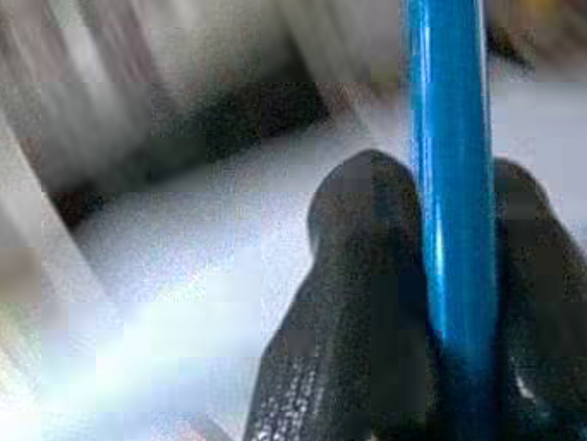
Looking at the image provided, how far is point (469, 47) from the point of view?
6.9cm

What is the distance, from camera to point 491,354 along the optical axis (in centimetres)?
6.3

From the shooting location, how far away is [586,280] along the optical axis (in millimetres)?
67

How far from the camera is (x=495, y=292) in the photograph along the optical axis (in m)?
0.065

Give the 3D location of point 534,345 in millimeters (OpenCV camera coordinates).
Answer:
(21, 11, 59)

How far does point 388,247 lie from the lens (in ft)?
0.225

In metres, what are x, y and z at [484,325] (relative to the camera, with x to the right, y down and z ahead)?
(0.017, 0.010, 0.064)

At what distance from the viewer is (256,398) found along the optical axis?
6.3 centimetres

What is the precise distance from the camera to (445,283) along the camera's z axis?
0.213ft

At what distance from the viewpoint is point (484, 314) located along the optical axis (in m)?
0.064

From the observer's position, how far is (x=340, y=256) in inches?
2.68
